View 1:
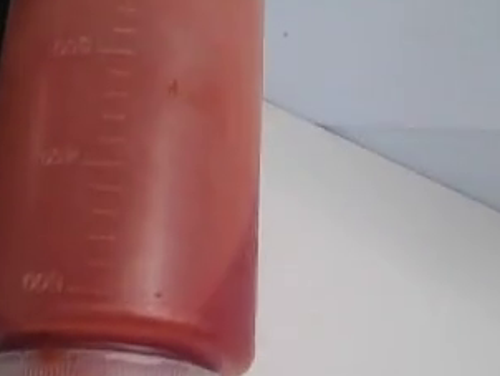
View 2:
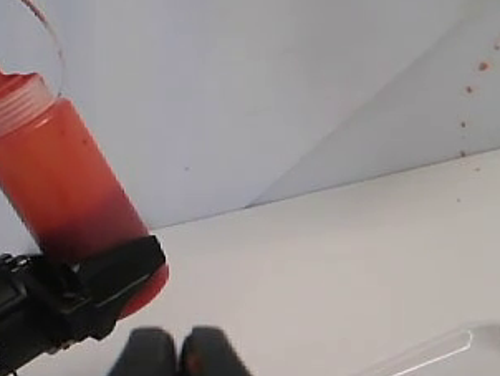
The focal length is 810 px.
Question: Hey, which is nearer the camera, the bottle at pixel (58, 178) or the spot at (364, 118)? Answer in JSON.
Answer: {"result": "bottle at pixel (58, 178)"}

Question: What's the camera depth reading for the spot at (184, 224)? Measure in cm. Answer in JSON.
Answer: {"result_cm": 97.7}

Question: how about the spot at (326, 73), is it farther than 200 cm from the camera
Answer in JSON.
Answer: {"result": false}

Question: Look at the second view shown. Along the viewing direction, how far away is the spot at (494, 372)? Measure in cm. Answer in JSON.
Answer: {"result_cm": 48.7}

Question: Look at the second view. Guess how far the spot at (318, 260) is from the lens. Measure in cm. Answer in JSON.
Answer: {"result_cm": 72.5}

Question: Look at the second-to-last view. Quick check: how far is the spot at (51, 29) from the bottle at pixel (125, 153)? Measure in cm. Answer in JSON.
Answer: {"result_cm": 3.1}

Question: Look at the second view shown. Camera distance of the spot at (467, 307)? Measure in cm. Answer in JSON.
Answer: {"result_cm": 56.4}

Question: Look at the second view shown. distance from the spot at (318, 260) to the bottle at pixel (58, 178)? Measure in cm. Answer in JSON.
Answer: {"result_cm": 33.2}

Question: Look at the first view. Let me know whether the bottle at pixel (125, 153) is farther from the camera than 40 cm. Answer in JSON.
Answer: {"result": false}

